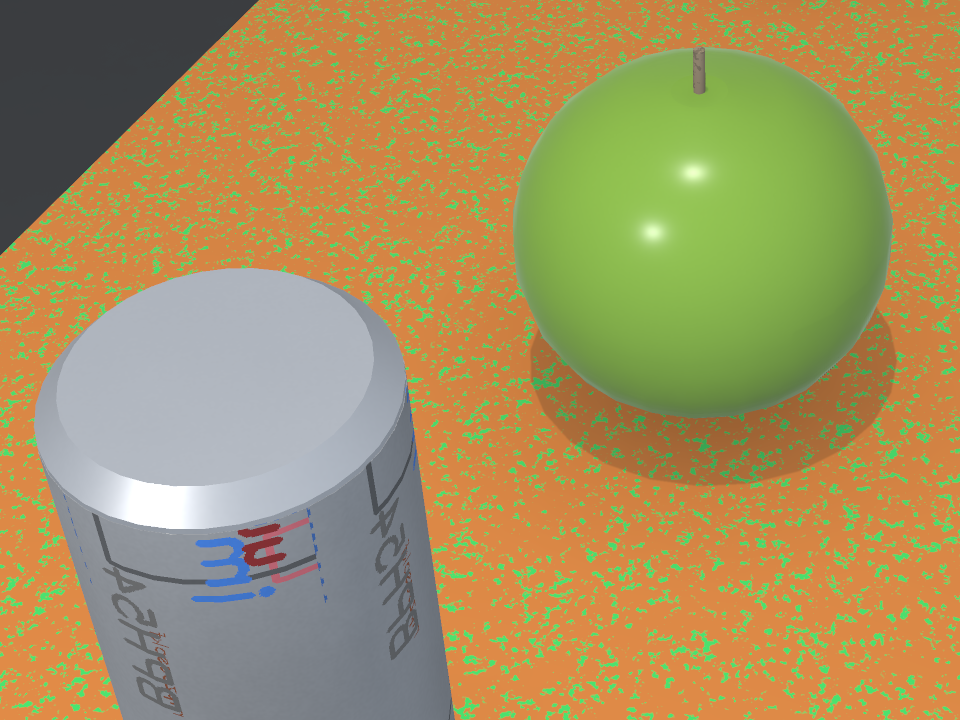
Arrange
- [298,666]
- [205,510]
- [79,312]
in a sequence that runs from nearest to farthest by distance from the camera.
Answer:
[205,510] < [298,666] < [79,312]

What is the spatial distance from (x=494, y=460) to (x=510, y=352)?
36 mm

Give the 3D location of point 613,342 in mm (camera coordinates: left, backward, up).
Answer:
(-28, -428, 4)

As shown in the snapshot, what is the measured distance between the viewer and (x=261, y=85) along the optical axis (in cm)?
57.7

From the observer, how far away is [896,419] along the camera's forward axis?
0.46 m

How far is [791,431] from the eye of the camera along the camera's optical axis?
461 millimetres

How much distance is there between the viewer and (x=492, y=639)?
0.42m

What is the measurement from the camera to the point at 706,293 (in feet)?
1.36

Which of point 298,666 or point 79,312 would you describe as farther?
point 79,312

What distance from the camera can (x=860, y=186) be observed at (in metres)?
0.43

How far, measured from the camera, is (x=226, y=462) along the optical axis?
0.907 ft

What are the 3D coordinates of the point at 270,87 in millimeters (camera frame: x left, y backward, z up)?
(59, -576, 76)

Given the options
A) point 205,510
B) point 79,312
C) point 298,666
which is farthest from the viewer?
point 79,312

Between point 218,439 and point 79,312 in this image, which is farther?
point 79,312

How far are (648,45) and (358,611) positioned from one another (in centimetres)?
31.5

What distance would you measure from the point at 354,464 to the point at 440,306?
22.4 cm

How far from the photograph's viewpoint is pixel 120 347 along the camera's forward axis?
0.29m

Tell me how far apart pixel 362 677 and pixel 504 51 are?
0.31m

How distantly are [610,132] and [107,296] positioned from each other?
0.498 feet

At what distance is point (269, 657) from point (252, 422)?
0.115 ft

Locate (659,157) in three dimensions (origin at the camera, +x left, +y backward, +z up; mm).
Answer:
(-36, -419, 41)

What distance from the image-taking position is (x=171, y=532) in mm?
274
